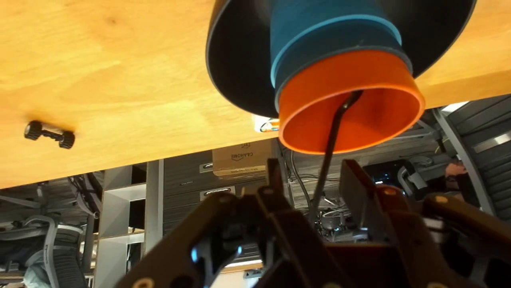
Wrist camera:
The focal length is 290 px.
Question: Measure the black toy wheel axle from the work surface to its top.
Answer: 1.7 cm

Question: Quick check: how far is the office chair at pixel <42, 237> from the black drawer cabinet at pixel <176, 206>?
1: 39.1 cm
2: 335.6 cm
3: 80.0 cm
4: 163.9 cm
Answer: 4

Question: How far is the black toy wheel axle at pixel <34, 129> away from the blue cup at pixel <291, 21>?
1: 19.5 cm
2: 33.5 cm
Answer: 2

